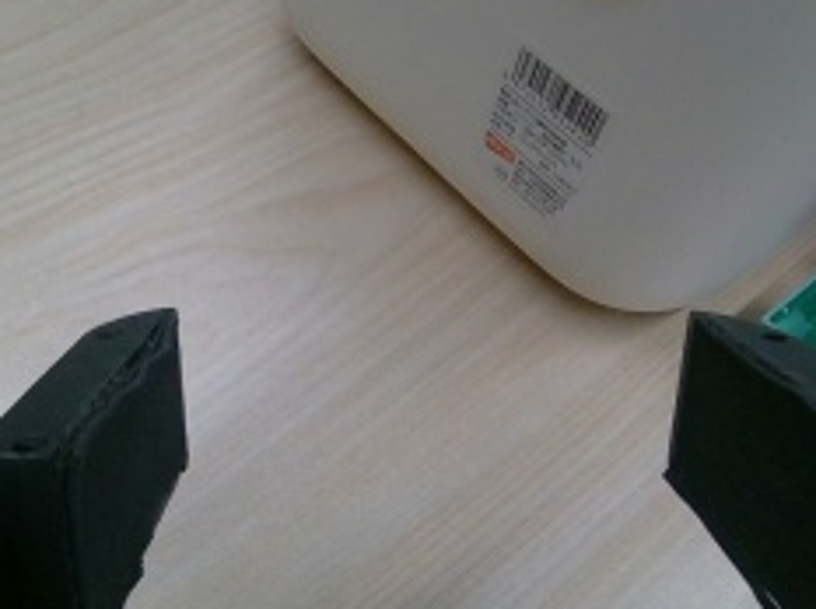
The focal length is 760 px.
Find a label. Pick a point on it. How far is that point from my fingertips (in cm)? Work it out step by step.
Where the fingertips would meet: pixel (432, 376), depth ≈ 11.4 cm
Label: pixel (544, 127), depth ≈ 16.4 cm
Forward = object depth - fingertip depth = 16.4 - 11.4 = 5.0 cm
Right of the fingertips ≈ 2.9 cm
Down from the fingertips ≈ -5.0 cm
Straight-line distance = √(forward² + right² + down²) = √(5.0² + 2.9² + (-5.0)²) = 7.6 cm
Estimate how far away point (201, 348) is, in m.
0.185
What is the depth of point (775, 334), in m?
0.092
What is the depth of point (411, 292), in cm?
20.0
